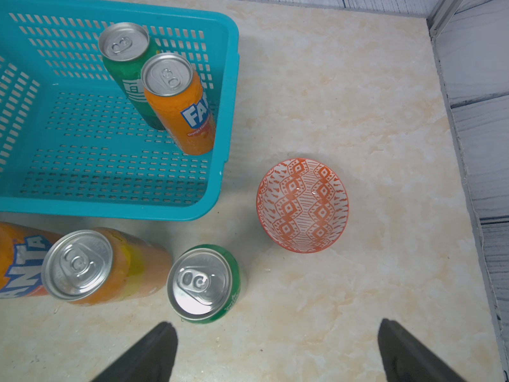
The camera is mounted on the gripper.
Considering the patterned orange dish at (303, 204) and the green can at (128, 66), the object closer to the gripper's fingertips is the patterned orange dish.
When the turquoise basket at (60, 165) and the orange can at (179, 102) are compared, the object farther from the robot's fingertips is the turquoise basket.
